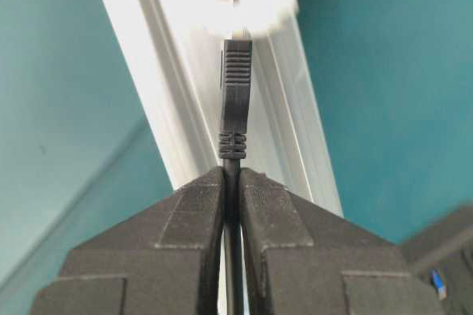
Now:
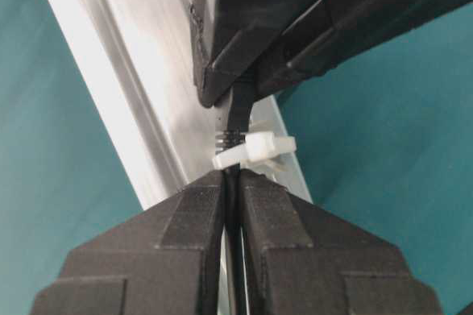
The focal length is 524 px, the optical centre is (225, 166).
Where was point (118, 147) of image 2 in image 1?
out of view
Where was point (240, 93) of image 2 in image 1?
moved
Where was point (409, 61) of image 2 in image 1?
out of view
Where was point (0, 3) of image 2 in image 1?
out of view
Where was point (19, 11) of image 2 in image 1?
out of view
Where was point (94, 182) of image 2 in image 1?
[78, 38]
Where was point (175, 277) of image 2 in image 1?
on the gripper
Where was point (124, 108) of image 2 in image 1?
out of view
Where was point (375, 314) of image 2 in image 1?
on the gripper
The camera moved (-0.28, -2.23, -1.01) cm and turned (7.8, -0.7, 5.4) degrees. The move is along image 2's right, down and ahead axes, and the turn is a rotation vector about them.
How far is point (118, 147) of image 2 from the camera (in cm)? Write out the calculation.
In image 1: out of view, so can't triangulate
Depth ~ 18.7 cm
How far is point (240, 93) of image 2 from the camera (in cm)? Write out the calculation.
In image 1: it moved, so can't triangulate
Depth ~ 13.7 cm
